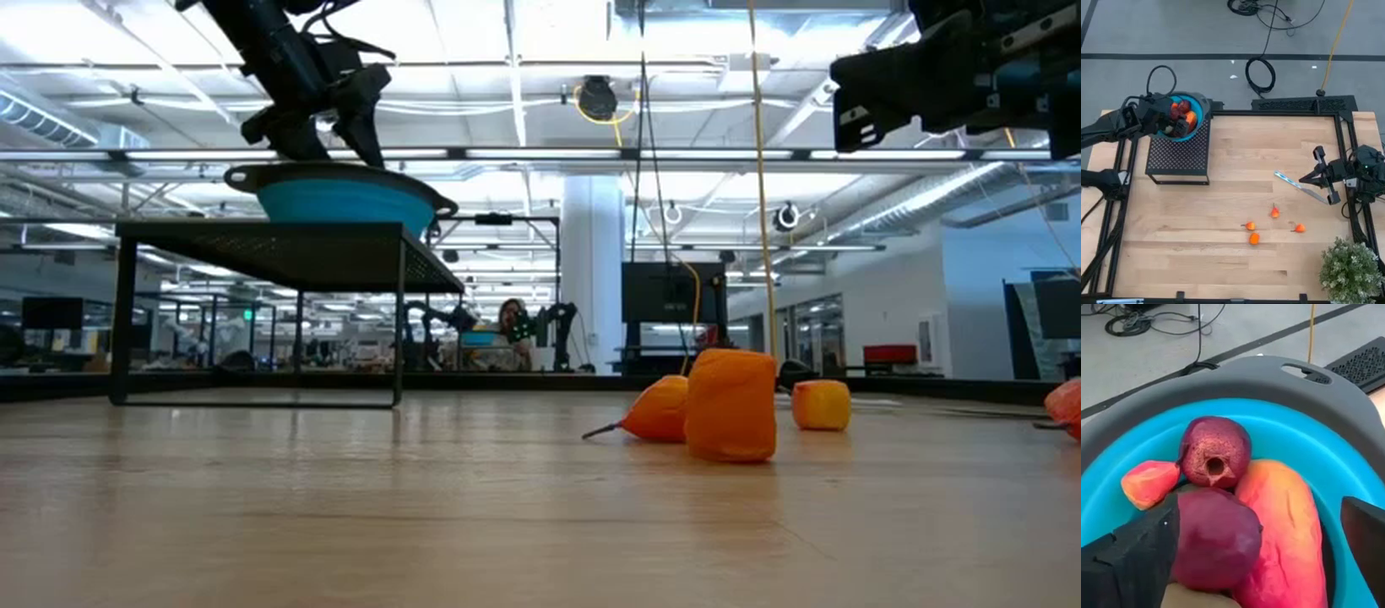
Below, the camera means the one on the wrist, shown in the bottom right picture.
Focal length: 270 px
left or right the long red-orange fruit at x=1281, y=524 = Right.
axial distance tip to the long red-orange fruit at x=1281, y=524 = 2.9cm.
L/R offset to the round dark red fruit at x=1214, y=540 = 1.8cm to the left.
